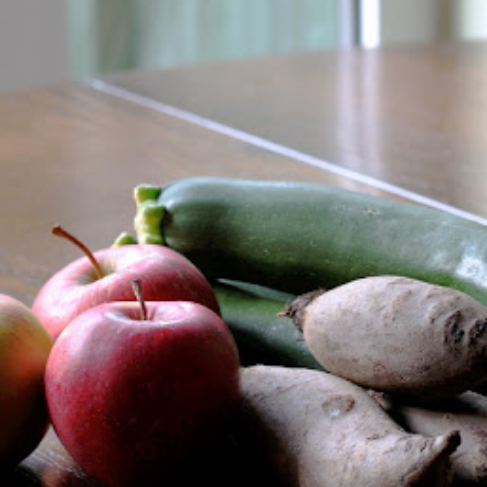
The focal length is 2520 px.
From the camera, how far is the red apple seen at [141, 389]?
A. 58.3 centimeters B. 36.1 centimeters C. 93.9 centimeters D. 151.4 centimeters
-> C. 93.9 centimeters
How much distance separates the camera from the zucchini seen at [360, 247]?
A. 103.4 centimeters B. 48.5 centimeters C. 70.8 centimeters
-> A. 103.4 centimeters
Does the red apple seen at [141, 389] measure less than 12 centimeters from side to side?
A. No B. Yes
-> B. Yes
